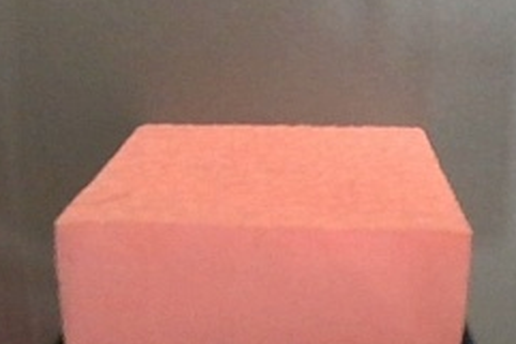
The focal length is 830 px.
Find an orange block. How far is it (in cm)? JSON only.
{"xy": [264, 276], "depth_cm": 11.4}
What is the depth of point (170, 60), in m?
0.172
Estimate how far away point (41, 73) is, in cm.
17.3
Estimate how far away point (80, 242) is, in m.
0.113
